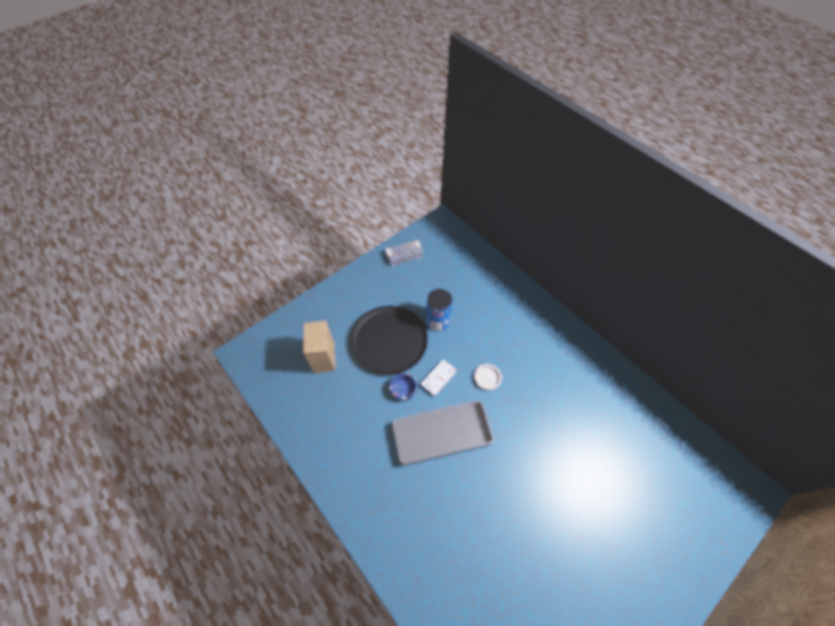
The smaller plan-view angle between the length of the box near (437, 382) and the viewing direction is 42 deg.
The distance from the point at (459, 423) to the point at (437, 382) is 11.4 cm.
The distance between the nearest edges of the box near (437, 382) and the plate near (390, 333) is 4.4 cm.
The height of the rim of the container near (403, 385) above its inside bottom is 2.8 cm.
